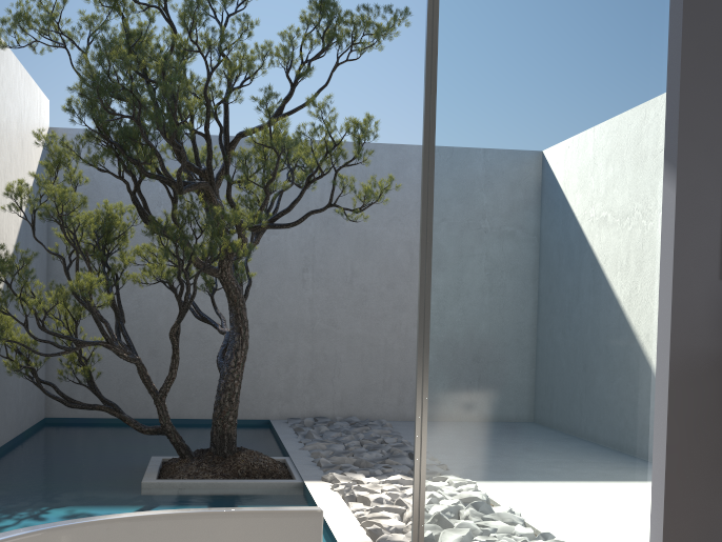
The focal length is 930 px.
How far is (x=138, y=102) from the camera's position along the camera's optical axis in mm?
5063

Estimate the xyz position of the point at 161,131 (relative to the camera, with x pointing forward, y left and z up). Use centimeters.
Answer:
(498, 106, 74)

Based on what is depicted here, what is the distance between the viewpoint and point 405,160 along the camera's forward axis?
9.38 metres

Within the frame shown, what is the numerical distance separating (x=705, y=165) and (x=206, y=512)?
2518 millimetres

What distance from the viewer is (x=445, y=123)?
11.1ft

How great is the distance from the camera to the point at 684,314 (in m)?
3.38

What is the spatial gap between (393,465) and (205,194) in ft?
7.21

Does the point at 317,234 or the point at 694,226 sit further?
the point at 317,234

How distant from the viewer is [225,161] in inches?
223

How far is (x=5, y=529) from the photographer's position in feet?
14.6

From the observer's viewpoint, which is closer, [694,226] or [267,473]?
[694,226]

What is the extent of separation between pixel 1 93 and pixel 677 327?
532 centimetres

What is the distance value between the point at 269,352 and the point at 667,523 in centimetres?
608

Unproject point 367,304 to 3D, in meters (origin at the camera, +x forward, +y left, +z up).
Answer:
(9.26, -0.07, -0.34)

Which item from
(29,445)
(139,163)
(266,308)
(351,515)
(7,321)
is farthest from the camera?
(266,308)

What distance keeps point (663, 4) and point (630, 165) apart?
1.97 ft

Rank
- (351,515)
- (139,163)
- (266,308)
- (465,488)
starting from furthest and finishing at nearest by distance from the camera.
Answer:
(266,308) → (139,163) → (351,515) → (465,488)

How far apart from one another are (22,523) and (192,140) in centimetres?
268

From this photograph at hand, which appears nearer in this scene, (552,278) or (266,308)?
(552,278)

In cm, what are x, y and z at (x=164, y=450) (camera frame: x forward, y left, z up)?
(716, 154, -141)

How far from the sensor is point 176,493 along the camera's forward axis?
5.50m

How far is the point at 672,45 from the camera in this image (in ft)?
11.4

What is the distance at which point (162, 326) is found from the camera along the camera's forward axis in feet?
29.3
